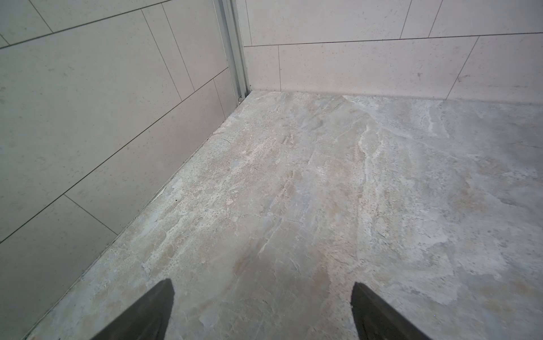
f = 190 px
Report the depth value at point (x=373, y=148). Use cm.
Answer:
25.5 centimeters.
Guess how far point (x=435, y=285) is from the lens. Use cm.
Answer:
14.9 centimeters.
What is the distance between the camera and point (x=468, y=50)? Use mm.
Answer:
286 millimeters.
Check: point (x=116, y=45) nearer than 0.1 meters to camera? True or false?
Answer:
False.
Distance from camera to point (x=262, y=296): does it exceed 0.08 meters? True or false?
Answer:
True.
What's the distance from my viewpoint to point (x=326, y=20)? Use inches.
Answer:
13.0 inches.
